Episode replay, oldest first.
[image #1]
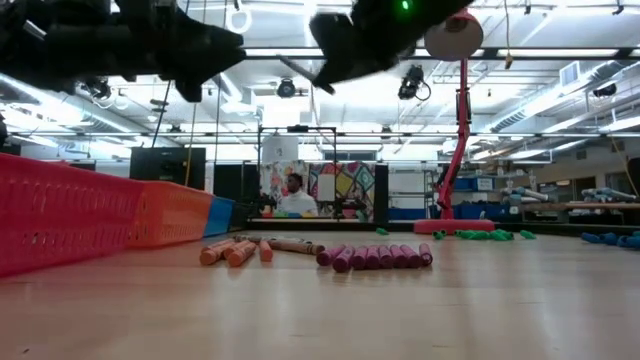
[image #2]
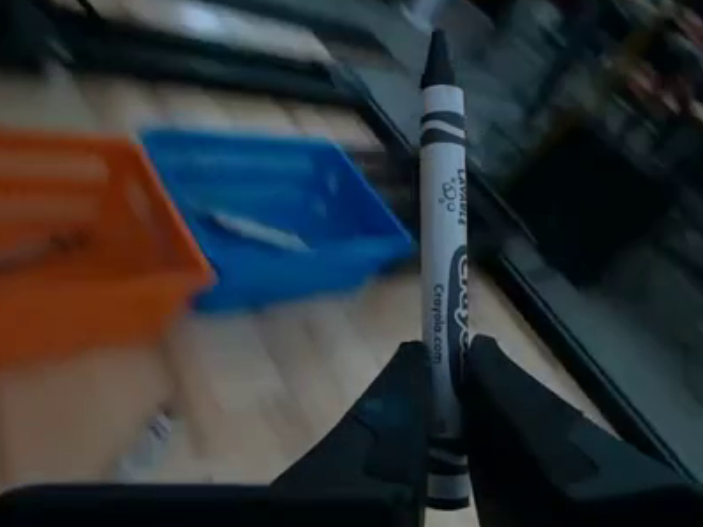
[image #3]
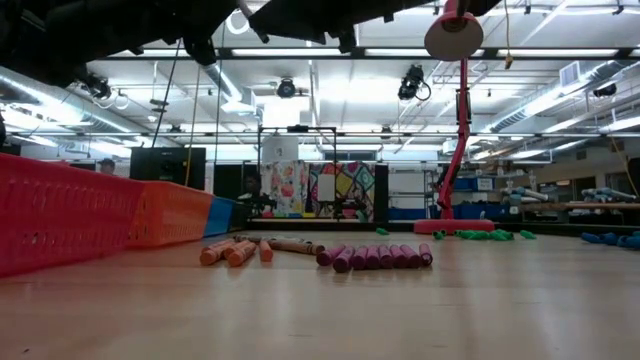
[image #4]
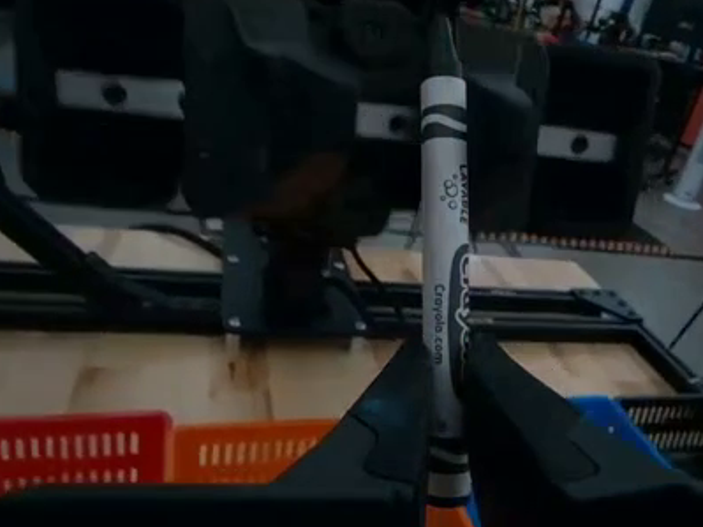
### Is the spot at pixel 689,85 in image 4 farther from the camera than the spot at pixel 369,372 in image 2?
Yes

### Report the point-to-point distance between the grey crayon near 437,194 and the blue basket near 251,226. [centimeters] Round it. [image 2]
31 centimetres

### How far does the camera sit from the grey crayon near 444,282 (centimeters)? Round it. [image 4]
10 centimetres

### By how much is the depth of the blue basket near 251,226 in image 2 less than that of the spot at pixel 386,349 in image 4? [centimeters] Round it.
11 centimetres

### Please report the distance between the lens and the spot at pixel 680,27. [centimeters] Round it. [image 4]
376 centimetres

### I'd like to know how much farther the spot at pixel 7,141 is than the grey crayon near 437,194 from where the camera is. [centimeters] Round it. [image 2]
19 centimetres

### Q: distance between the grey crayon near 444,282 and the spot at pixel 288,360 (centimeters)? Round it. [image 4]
39 centimetres

